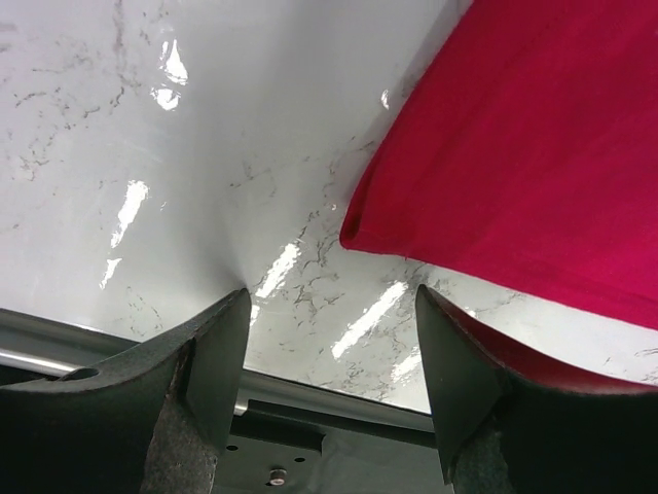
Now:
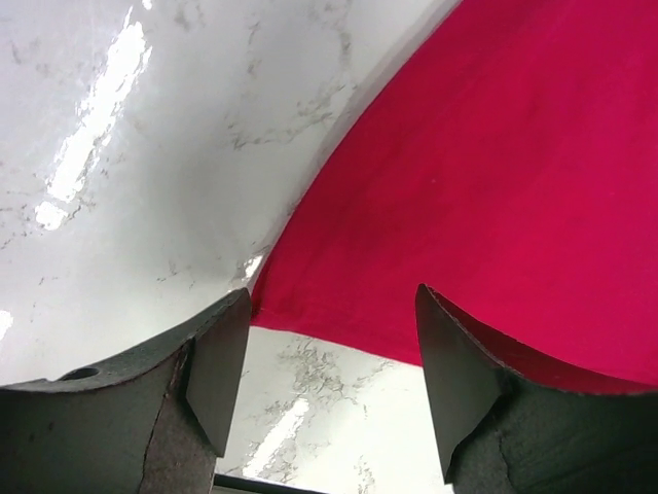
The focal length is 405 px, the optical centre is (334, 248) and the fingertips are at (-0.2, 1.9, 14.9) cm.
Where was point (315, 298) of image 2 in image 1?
[430, 218]
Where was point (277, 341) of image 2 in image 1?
[379, 264]
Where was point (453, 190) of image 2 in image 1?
out of view
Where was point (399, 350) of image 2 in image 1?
[537, 284]
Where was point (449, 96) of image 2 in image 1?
out of view
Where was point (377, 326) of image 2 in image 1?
[513, 253]
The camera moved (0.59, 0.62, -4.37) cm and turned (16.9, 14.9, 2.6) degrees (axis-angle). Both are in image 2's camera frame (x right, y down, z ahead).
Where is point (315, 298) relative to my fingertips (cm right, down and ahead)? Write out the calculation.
In image 1: (430, 218)
Lens distortion: small
With the camera's turn undone = (430, 218) rotated by (-16.9, -14.9, -2.6) degrees = (324, 337)
Disparity in y = 337 - 298 = 39 px
Pixels from centre = 337 - 248 = 89 px
Depth = (focal length * move down - pixels from centre * move ahead) / disparity = (405 * 0.62 - 89 * (-4.37)) / 39 = (251.1 - (-388.93)) / 39 = 640.03 / 39 = 16.4 cm
Right of the camera = (x - centre x) * depth / focal length = (315 - 334) * 16.4 / 405 = -0.8 cm
Down from the camera = (y - centre y) * depth / focal length = (298 - 248) * 16.4 / 405 = 2.0 cm
Offset = (right, down, depth) - fingertips = (-0.8, 2.0, 16.4) - (-0.2, 1.9, 14.9) = (-0.6, 0.1, 1.5) cm
Between the fingers? maybe
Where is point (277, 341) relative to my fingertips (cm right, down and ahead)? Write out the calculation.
In image 1: (379, 264)
Lens distortion: small
With the camera's turn undone = (379, 264) rotated by (-16.9, -14.9, -2.6) degrees = (275, 390)
Disparity in y = 390 - 341 = 49 px
Pixels from centre = 390 - 248 = 142 px
Depth = (focal length * move down - pixels from centre * move ahead) / disparity = (405 * 0.62 - 142 * (-4.37)) / 49 = (251.1 - (-620.54)) / 49 = 871.64 / 49 = 17.8 cm
Right of the camera = (x - centre x) * depth / focal length = (277 - 334) * 17.8 / 405 = -2.5 cm
Down from the camera = (y - centre y) * depth / focal length = (341 - 248) * 17.8 / 405 = 4.1 cm
Offset = (right, down, depth) - fingertips = (-2.5, 4.1, 17.8) - (-0.2, 1.9, 14.9) = (-2.3, 2.2, 2.9) cm
Between the fingers? no
